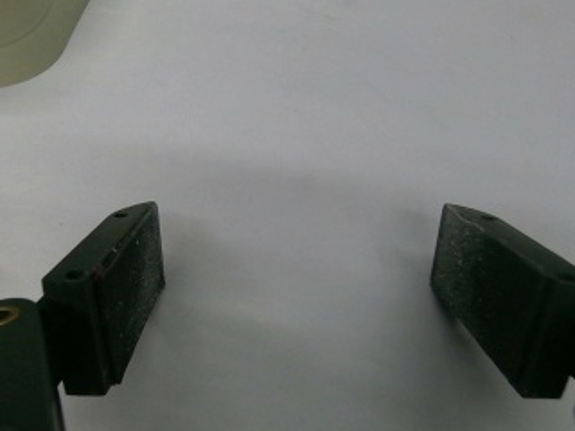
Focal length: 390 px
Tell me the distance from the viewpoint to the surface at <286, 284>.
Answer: It's about 10.4 cm away.
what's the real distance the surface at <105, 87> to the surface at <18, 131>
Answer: Close to 3.2 cm.
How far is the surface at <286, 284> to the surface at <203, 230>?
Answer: Just about 2.8 cm.
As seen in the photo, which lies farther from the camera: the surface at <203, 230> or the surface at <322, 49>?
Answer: The surface at <322, 49> is further away.
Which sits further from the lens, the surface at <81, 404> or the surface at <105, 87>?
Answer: the surface at <105, 87>
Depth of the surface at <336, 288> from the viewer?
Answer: Somewhere near 10.5 cm.
